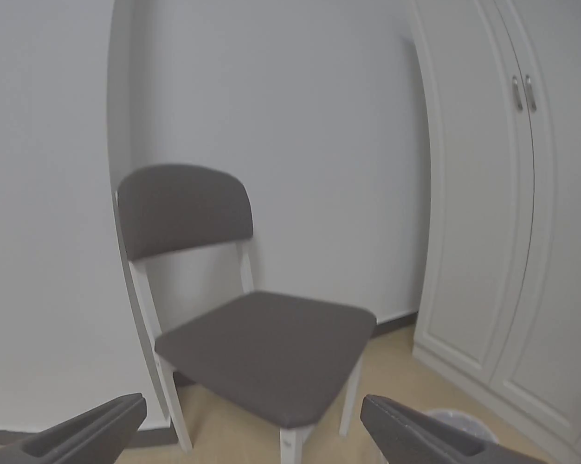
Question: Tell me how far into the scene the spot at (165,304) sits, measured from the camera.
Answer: The spot at (165,304) sits about 28.5 in away.

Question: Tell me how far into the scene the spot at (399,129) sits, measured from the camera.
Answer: The spot at (399,129) sits about 43.3 in away.

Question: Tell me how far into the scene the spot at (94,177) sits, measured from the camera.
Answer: The spot at (94,177) sits about 16.0 in away.

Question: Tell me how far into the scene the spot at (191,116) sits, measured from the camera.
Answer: The spot at (191,116) sits about 28.9 in away.

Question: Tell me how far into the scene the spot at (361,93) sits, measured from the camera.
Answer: The spot at (361,93) sits about 39.3 in away.

